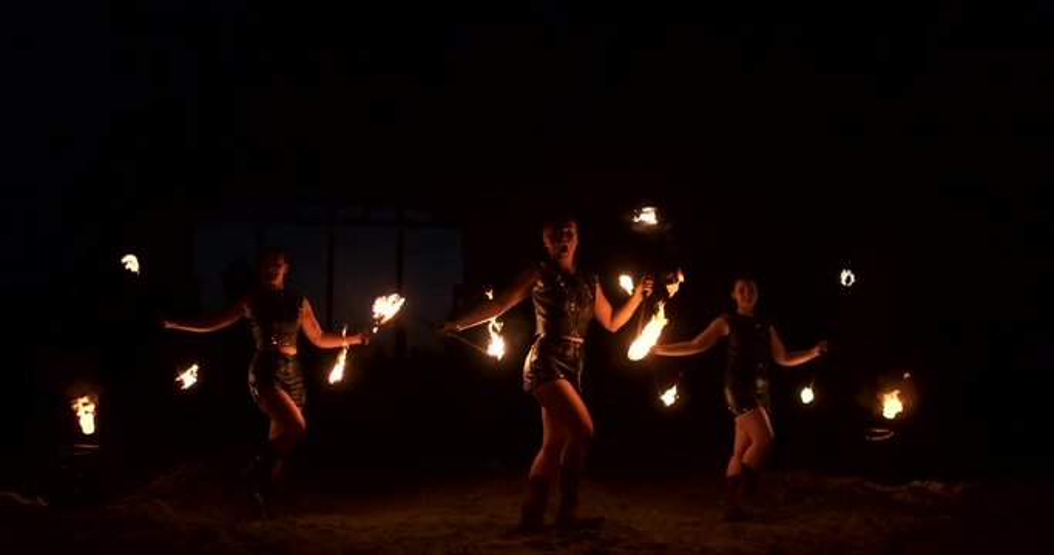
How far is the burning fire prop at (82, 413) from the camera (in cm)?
849.2
